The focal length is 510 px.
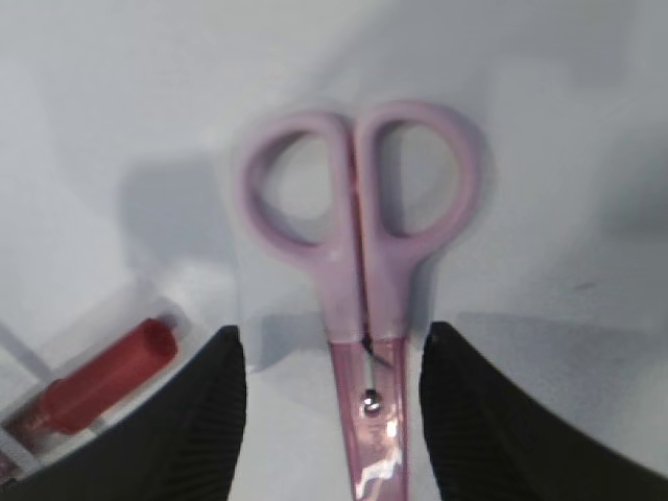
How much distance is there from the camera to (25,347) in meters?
0.129

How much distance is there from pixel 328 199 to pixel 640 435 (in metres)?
0.102

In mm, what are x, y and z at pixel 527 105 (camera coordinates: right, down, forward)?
(40, -26, 108)

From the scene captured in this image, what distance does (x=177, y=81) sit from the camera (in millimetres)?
108

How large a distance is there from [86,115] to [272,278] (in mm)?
54

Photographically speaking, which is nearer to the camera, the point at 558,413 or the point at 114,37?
the point at 114,37

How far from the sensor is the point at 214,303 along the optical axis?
12.4 cm

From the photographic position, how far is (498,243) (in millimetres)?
118

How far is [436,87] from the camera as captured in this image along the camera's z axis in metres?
0.107

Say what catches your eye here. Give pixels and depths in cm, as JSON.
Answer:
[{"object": "pink scissors", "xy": [360, 271], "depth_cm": 12.0}]

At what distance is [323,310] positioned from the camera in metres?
0.123

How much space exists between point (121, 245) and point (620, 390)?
0.127 metres

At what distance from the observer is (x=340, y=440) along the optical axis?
13.6 centimetres

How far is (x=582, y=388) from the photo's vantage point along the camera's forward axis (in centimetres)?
12.9

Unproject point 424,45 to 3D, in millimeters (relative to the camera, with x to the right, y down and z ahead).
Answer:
(18, -38, 105)

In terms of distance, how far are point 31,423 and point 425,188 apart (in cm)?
10.8

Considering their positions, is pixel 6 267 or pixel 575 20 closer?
pixel 575 20

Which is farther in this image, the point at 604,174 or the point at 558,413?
the point at 558,413
